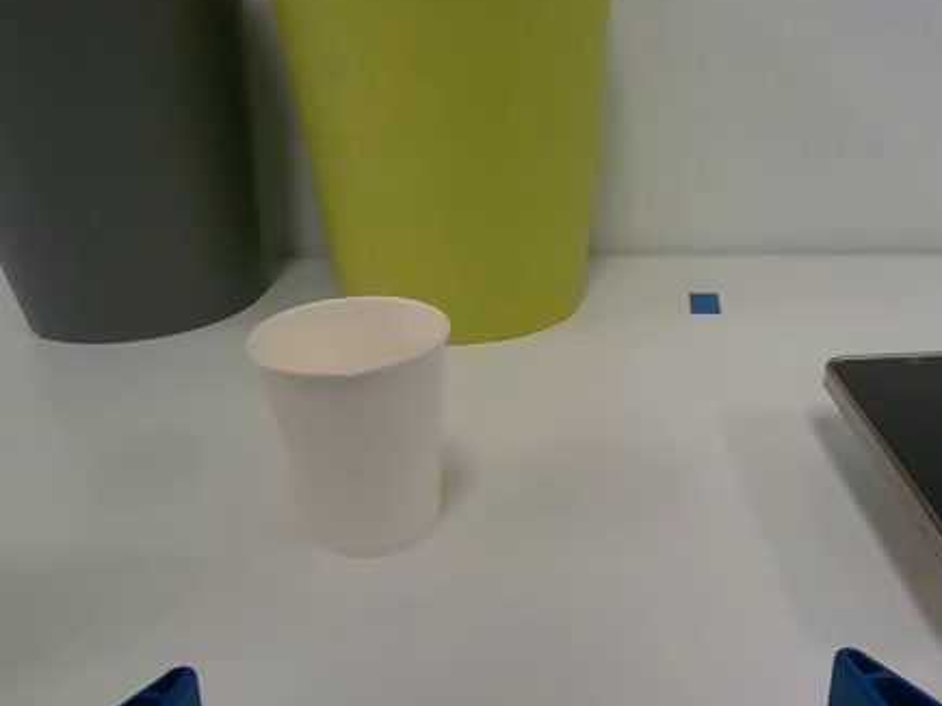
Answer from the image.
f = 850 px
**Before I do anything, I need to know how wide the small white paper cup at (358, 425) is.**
5.9 centimetres

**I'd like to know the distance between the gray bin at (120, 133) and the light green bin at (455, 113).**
18.9 centimetres

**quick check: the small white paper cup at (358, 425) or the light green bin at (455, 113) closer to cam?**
the small white paper cup

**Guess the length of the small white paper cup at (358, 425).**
10.0 centimetres

